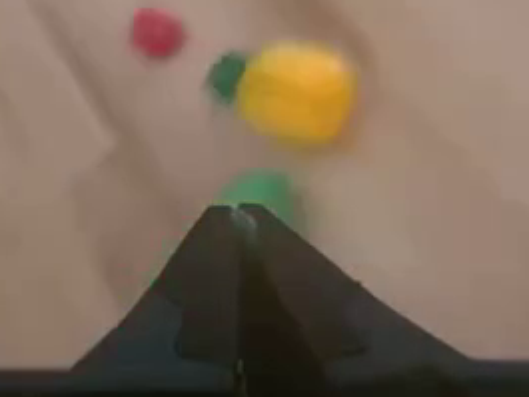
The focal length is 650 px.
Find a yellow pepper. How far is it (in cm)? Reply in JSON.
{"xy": [290, 88], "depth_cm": 29.8}
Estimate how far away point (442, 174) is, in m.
0.300
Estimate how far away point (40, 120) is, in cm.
40.4
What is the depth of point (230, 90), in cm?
33.0
